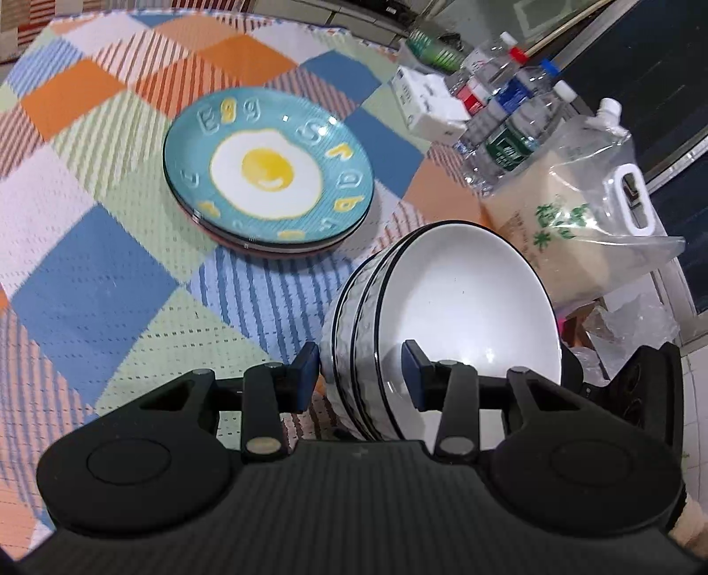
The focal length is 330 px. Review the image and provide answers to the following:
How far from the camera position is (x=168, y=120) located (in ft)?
0.963

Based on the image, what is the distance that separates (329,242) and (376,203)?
13.4 centimetres

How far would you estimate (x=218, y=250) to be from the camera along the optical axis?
0.267 m

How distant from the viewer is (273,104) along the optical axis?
31.7 centimetres

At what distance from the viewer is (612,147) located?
312 mm

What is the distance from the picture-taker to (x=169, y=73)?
32.0cm

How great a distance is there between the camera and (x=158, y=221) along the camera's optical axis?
0.250 metres

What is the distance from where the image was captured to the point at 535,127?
0.388 metres

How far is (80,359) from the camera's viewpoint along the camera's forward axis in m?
0.174

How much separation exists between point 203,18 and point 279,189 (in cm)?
43.2

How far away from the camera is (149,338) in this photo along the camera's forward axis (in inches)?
8.28

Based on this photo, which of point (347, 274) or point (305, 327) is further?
point (347, 274)

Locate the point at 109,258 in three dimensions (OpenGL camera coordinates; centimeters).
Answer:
(-20.4, 1.1, -21.5)

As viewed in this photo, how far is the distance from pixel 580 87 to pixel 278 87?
0.874 meters

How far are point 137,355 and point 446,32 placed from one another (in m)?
0.774

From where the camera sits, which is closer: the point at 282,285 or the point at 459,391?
the point at 459,391

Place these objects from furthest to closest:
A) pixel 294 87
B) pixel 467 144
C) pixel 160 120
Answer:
pixel 467 144 → pixel 294 87 → pixel 160 120

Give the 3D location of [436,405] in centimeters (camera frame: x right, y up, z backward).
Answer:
(2.7, -4.6, -10.5)

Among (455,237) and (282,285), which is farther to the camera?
(282,285)

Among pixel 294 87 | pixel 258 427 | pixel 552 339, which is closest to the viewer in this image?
pixel 258 427

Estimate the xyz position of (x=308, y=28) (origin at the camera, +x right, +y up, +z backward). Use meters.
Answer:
(-0.099, 0.482, -0.519)

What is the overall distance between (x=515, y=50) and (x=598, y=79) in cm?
53.8

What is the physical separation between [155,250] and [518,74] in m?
0.528
